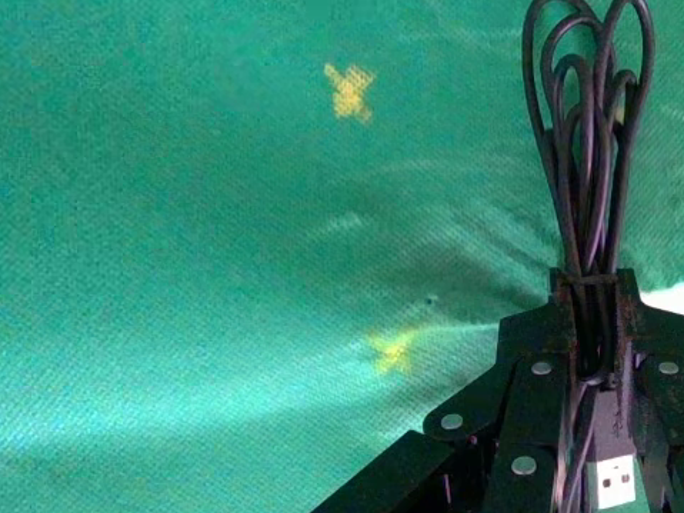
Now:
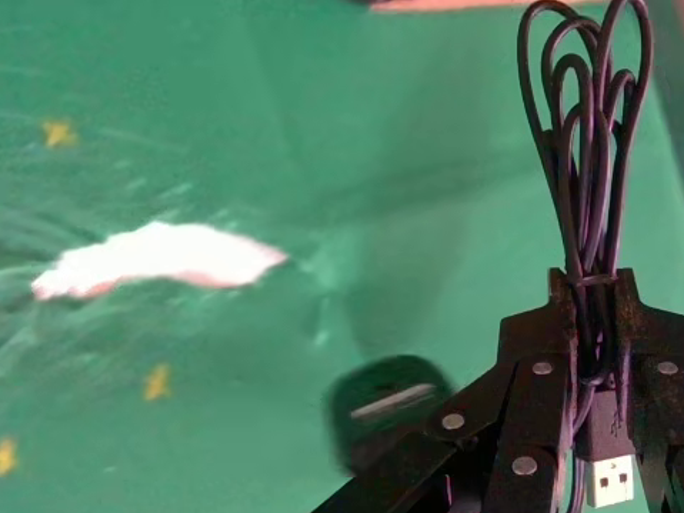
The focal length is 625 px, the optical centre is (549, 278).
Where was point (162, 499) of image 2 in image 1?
out of view
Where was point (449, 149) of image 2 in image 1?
out of view
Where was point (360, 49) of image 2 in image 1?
out of view
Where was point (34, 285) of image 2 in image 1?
hidden
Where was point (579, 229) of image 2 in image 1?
moved
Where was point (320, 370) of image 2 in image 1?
out of view
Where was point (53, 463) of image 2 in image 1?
out of view
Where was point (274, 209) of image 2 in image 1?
out of view
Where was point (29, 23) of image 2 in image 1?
out of view
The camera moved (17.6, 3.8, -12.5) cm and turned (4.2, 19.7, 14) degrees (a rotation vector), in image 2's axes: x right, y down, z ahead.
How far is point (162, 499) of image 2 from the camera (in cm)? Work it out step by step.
Match in image 1: out of view, so can't triangulate
Depth by eye ≈ 29.7 cm
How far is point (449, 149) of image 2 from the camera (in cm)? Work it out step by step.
Match in image 1: out of view, so can't triangulate
Depth by eye ≈ 37.7 cm
